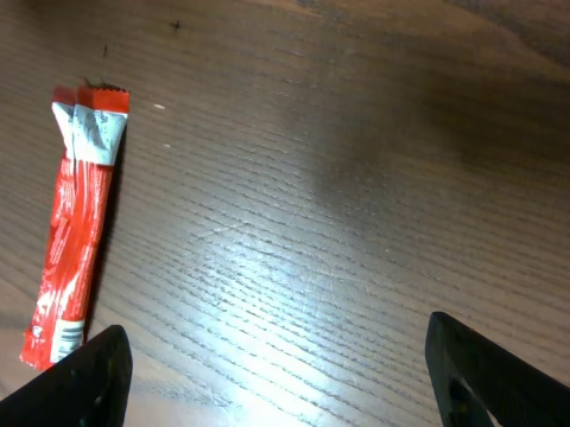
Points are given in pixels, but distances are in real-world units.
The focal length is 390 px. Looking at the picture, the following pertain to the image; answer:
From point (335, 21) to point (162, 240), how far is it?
0.122 m

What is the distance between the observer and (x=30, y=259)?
0.671 feet

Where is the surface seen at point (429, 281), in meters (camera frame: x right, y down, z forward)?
(0.057, 0.027, 0.156)

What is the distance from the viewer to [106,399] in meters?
0.082

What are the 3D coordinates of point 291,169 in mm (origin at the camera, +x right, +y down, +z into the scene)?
(3, -19, 162)

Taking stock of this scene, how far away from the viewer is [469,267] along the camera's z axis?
0.151 metres

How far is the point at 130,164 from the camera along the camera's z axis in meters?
0.180

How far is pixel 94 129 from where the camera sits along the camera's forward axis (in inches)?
6.92

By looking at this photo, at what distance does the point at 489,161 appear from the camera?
144mm

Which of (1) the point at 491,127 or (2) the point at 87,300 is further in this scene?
(2) the point at 87,300

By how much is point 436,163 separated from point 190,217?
0.107 m

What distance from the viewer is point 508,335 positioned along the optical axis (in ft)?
0.498

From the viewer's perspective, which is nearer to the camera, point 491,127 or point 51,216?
point 491,127

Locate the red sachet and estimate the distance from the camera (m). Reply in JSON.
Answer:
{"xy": [71, 261], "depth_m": 0.187}

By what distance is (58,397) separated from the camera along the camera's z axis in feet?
0.211

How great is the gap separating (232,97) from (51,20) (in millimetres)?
100

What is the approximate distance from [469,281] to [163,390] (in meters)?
0.156
